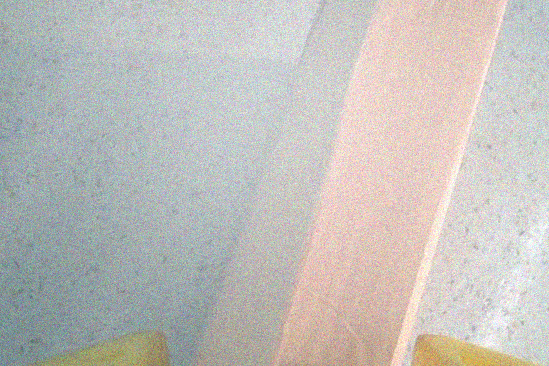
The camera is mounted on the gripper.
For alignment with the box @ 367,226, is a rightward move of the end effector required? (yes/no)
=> Yes.
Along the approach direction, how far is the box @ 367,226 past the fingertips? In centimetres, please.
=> 1.2
